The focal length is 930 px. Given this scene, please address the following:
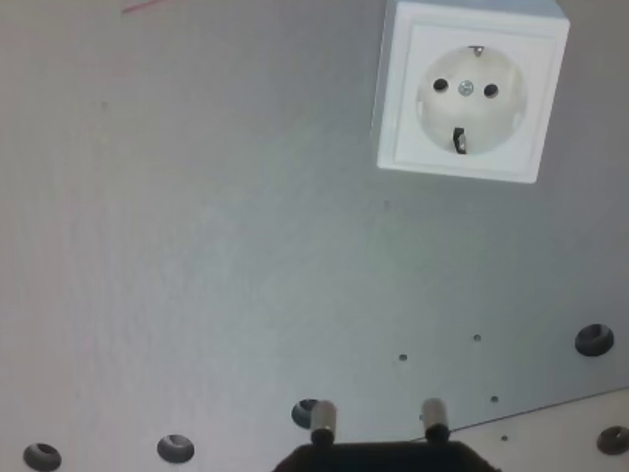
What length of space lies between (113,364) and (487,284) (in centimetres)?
18.1

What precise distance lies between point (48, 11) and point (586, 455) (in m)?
0.323

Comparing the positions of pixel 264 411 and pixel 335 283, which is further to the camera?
pixel 264 411

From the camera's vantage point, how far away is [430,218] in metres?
0.409

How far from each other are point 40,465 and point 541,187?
0.283 meters

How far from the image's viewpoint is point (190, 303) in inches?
17.00

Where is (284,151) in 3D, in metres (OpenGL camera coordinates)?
(-0.013, 0.036, -0.399)

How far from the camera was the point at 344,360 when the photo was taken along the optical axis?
1.451 ft

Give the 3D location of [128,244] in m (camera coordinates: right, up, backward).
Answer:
(-0.082, -0.004, -0.420)

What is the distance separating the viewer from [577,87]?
38.1cm

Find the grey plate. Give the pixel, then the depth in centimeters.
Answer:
(173, 213), 41.3 centimeters

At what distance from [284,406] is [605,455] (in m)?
0.164

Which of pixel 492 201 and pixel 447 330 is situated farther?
pixel 447 330

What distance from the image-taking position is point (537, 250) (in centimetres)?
41.3

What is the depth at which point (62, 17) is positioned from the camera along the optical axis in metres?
0.379

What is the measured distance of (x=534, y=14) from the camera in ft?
1.065

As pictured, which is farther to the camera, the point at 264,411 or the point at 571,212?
the point at 264,411

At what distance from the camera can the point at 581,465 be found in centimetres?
46.5
